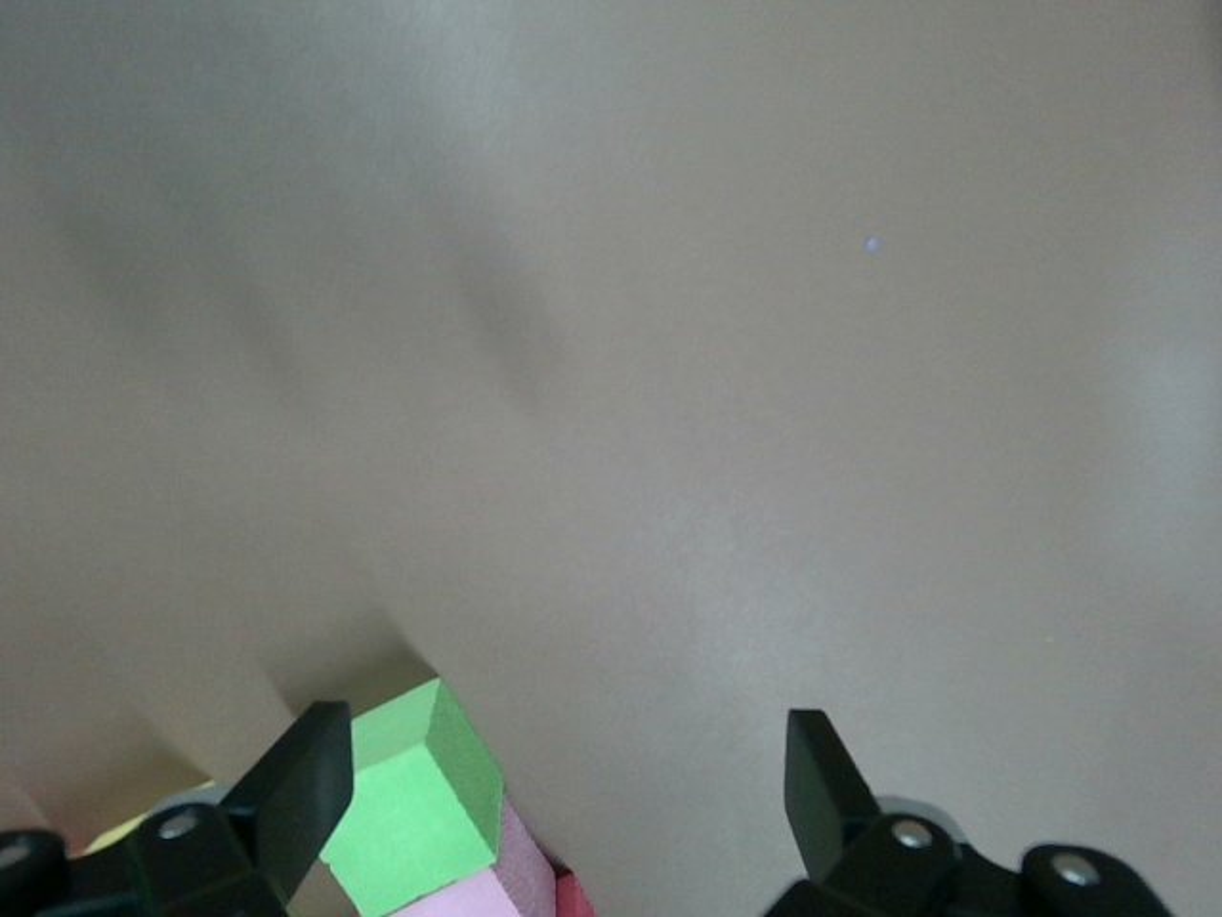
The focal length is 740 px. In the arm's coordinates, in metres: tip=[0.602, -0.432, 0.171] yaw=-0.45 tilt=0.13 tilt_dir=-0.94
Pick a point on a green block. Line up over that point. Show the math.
Green block: at (417, 830)
Spot straight below the gripper: (548, 546)
Error right in the image ≈ -0.055 m
Error up in the image ≈ -0.095 m
Image right, in the arm's axes = (cos(yaw), sin(yaw)) = (cos(-0.45), sin(-0.45)) = (0.900, -0.435)
Image up, in the arm's axes = (-sin(yaw), cos(yaw)) = (0.435, 0.900)
Move = error right × image right + error up × image up = -0.055 × (0.900, -0.435) + (-0.095) × (0.435, 0.900) = (-0.091, -0.062) m
Target = tip + move = (0.602, -0.432) + (-0.091, -0.062) = (0.511, -0.494) m
Length of the move = √((-0.091)² + (-0.062)²) = 0.110 m
Lined up to begin with (within 0.02 m)? 0.110 ≥ 0.02, so no
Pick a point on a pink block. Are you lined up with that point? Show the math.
Pink block: at (516, 887)
Spot straight below the gripper: (548, 546)
Error right in the image ≈ -0.020 m
Error up in the image ≈ -0.136 m
Image right, in the arm's axes = (cos(yaw), sin(yaw)) = (cos(-0.45), sin(-0.45)) = (0.900, -0.435)
Image up, in the arm's axes = (-sin(yaw), cos(yaw)) = (0.435, 0.900)
Move = error right × image right + error up × image up = -0.020 × (0.900, -0.435) + (-0.136) × (0.435, 0.900) = (-0.077, -0.114) m
Target = tip + move = (0.602, -0.432) + (-0.077, -0.114) = (0.525, -0.546) m
Length of the move = √((-0.077)² + (-0.114)²) = 0.138 m
Lined up (within 0.02 m)? 0.138 ≥ 0.02, so no
